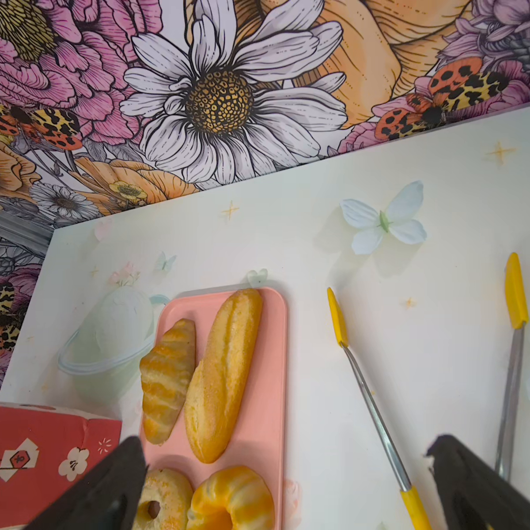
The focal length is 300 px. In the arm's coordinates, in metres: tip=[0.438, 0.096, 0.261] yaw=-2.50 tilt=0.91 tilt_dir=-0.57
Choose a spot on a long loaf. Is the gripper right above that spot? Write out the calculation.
Long loaf: pixel (218, 383)
Going straight down, the gripper lands at: (389, 415)
Gap right in the picture ≈ -0.183 m
Gap up in the picture ≈ 0.028 m
Picture right, in the arm's axes = (cos(yaw), sin(yaw)) = (cos(-2.50), sin(-2.50)) = (-0.801, -0.598)
Picture up, in the arm's axes = (-sin(yaw), cos(yaw)) = (0.598, -0.801)
Move = gap right · picture right + gap up · picture up = -0.183 · (-0.801, -0.598) + 0.028 · (0.598, -0.801) = (0.163, 0.087) m
New position = tip + move = (0.438, 0.096) + (0.163, 0.087) = (0.601, 0.183) m
Length of the move = √(0.163² + 0.087²) = 0.185 m
Lined up (within 0.02 m)? 0.185 ≥ 0.02, so no
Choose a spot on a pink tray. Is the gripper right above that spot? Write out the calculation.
Pink tray: pixel (256, 446)
Going straight down, the gripper lands at: (389, 415)
Gap right in the picture ≈ -0.154 m
Gap up in the picture ≈ -0.035 m
Picture right, in the arm's axes = (cos(yaw), sin(yaw)) = (cos(-2.50), sin(-2.50)) = (-0.801, -0.598)
Picture up, in the arm's axes = (-sin(yaw), cos(yaw)) = (0.598, -0.801)
Move = gap right · picture right + gap up · picture up = -0.154 · (-0.801, -0.598) + (-0.035) · (0.598, -0.801) = (0.102, 0.120) m
New position = tip + move = (0.438, 0.096) + (0.102, 0.120) = (0.540, 0.216) m
Length of the move = √(0.102² + 0.120²) = 0.157 m
Lined up (within 0.02 m)? 0.157 ≥ 0.02, so no
